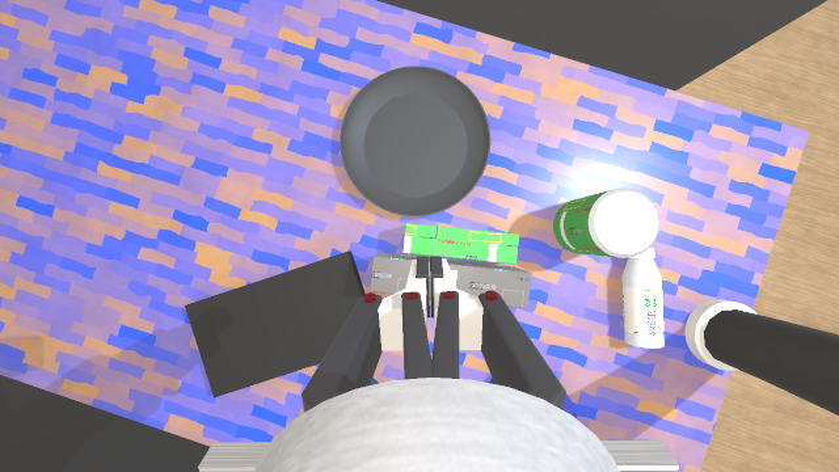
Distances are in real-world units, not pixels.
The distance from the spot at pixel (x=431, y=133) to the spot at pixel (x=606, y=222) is 24.4 centimeters.
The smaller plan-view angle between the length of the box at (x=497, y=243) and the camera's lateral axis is 6°.
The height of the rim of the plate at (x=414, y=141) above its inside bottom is 1.9 centimeters.
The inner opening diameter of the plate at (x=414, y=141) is 19.4 centimeters.
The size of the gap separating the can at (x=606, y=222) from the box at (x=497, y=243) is 6.0 centimeters.
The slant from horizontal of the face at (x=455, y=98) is 28°.
